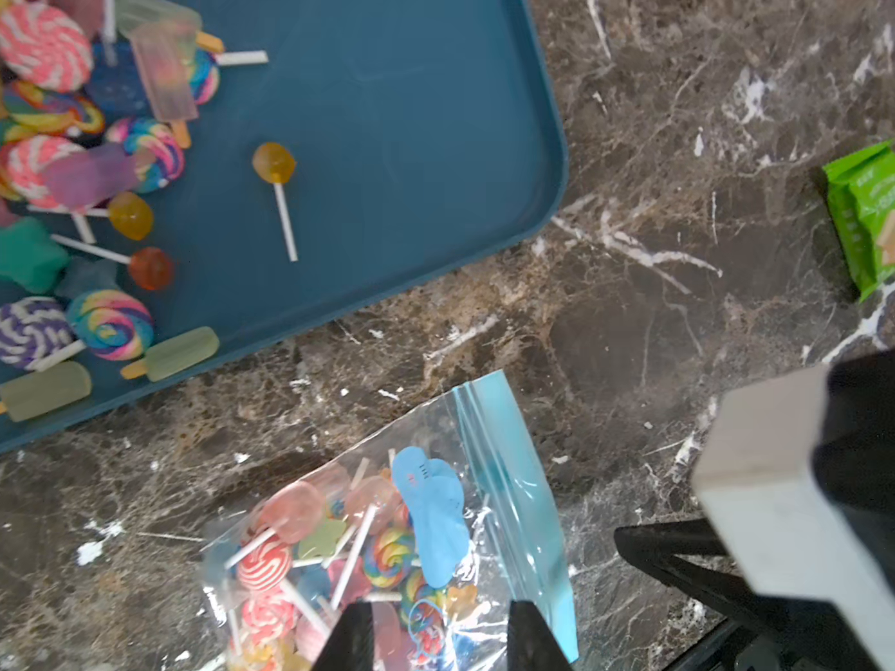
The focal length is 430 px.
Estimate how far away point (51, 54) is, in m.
0.14
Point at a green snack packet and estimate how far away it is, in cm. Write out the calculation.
Position in the image: (867, 193)
Endpoints: (854, 153), (893, 273)
Apparent size = √((893 − 854)² + (273 − 153)²) = 126 px
Real size ≈ 7.4 cm
Distance from the camera = focal length × real size ÷ apparent size = 430 × 7.4 ÷ 126 = 25.3 cm
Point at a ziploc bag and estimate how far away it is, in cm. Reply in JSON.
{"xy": [438, 496], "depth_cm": 18.3}
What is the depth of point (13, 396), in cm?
15.9
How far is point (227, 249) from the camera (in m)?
0.18
